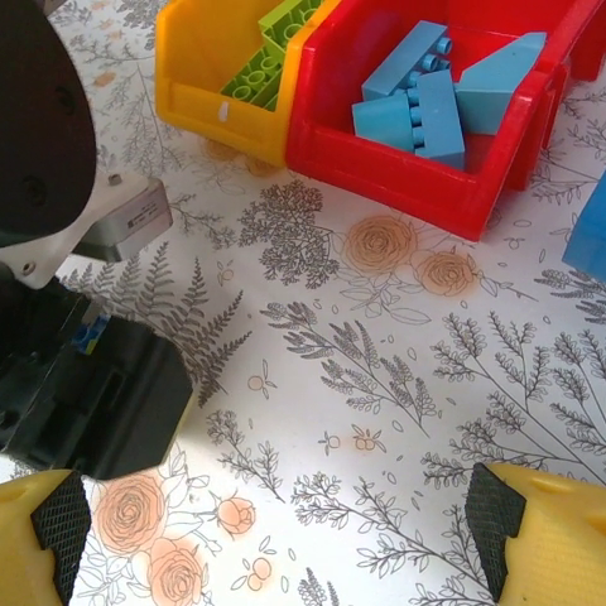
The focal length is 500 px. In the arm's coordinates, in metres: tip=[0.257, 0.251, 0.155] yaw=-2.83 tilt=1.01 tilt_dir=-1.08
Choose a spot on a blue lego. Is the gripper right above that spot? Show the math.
Blue lego: at (414, 56)
Spot straight below the gripper: (370, 551)
Offset right in the image ≈ 0.063 m
Offset up in the image ≈ 0.258 m
Image right, in the arm's axes = (cos(yaw), sin(yaw)) = (cos(-2.83), sin(-2.83)) = (-0.952, -0.307)
Image up, in the arm's axes = (-sin(yaw), cos(yaw)) = (0.307, -0.952)
Move = offset right · image right + offset up · image up = 0.063 · (-0.952, -0.307) + 0.258 · (0.307, -0.952) = (0.019, -0.265) m
Target = tip + move = (0.257, 0.251) + (0.019, -0.265) = (0.276, -0.014) m
Length of the move = √(0.019² + (-0.265)²) = 0.266 m
Lined up (within 0.02 m)? 0.266 ≥ 0.02, so no
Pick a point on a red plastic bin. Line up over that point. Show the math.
Red plastic bin: at (453, 198)
Spot straight below the gripper: (370, 551)
Offset right in the image ≈ 0.062 m
Offset up in the image ≈ 0.145 m
Image right, in the arm's axes = (cos(yaw), sin(yaw)) = (cos(-2.83), sin(-2.83)) = (-0.952, -0.307)
Image up, in the arm's axes = (-sin(yaw), cos(yaw)) = (0.307, -0.952)
Move = offset right · image right + offset up · image up = 0.062 · (-0.952, -0.307) + 0.145 · (0.307, -0.952) = (-0.015, -0.157) m
Target = tip + move = (0.257, 0.251) + (-0.015, -0.157) = (0.242, 0.094) m
Length of the move = √((-0.015)² + (-0.157)²) = 0.158 m
Lined up to begin with (within 0.02 m)? 0.158 ≥ 0.02, so no
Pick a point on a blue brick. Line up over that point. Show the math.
Blue brick: at (437, 112)
Spot straight below the gripper: (370, 551)
Offset right in the image ≈ 0.067 m
Offset up in the image ≈ 0.208 m
Image right, in the arm's axes = (cos(yaw), sin(yaw)) = (cos(-2.83), sin(-2.83)) = (-0.952, -0.307)
Image up, in the arm's axes = (-sin(yaw), cos(yaw)) = (0.307, -0.952)
Move = offset right · image right + offset up · image up = 0.067 · (-0.952, -0.307) + 0.208 · (0.307, -0.952) = (0.000, -0.219) m
Target = tip + move = (0.257, 0.251) + (0.000, -0.219) = (0.257, 0.032) m
Length of the move = √(0.000² + (-0.219)²) = 0.219 m
Lined up to begin with (within 0.02 m)? 0.219 ≥ 0.02, so no
